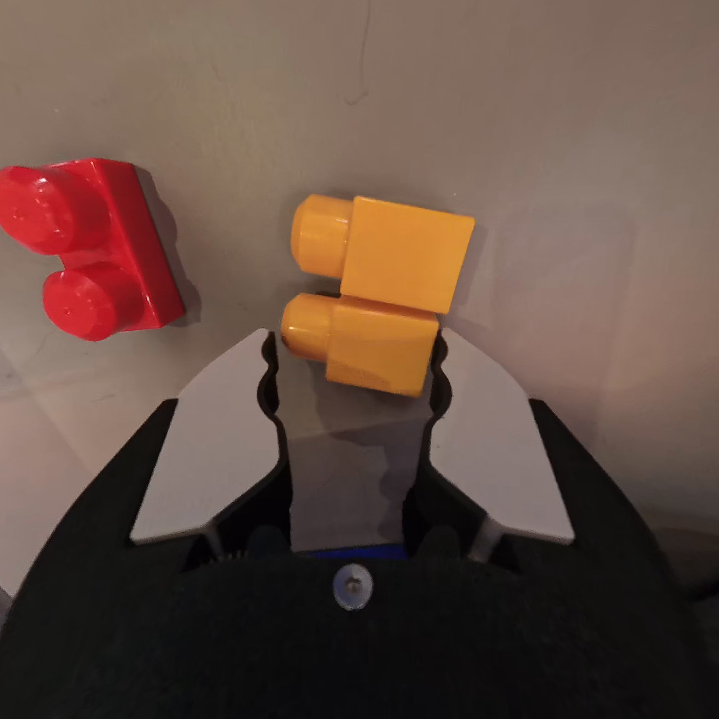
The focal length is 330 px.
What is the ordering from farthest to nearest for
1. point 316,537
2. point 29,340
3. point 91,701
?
point 316,537 → point 29,340 → point 91,701

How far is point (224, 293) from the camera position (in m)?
0.151

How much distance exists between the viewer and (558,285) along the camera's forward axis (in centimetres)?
13.7

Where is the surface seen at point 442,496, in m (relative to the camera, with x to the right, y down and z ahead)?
(0.017, 0.028, 0.069)

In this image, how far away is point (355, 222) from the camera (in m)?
0.106

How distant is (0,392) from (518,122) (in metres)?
0.286

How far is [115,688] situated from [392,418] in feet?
0.464

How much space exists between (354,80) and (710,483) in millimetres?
251

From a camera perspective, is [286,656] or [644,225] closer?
[286,656]

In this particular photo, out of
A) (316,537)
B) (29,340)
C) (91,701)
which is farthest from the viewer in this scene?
(316,537)

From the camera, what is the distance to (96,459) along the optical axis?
0.673 ft

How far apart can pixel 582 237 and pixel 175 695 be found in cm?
16.5

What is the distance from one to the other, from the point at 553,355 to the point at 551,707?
13.6 cm

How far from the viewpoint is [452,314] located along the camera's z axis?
5.75 inches

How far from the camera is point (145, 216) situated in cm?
13.4

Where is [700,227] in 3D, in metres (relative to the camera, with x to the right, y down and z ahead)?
(0.127, -0.050, 0.123)

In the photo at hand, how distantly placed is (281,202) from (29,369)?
168 mm

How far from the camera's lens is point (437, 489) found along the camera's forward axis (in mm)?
70

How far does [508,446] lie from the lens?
0.251 ft

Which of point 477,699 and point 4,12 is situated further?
point 4,12

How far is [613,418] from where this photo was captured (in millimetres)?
162

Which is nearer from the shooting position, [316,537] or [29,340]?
[29,340]

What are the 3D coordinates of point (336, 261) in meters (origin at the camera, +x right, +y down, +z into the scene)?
(-0.008, -0.034, 0.114)
